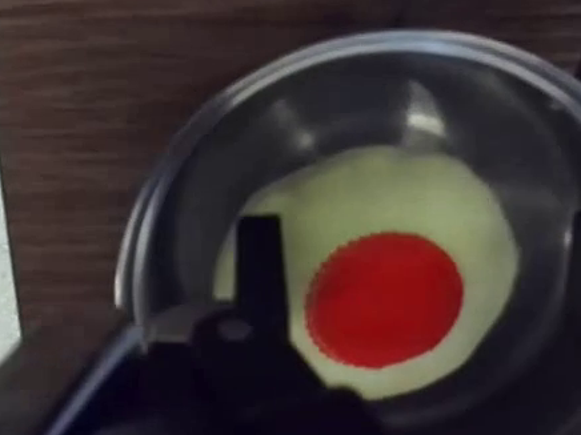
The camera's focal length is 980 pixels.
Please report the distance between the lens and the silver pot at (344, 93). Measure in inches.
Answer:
7
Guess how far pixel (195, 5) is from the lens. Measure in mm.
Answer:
183
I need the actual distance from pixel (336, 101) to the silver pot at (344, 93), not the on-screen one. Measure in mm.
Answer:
2
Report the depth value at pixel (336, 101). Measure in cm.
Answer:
17
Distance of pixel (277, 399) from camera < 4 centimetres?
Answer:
No.
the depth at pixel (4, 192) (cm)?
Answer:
20
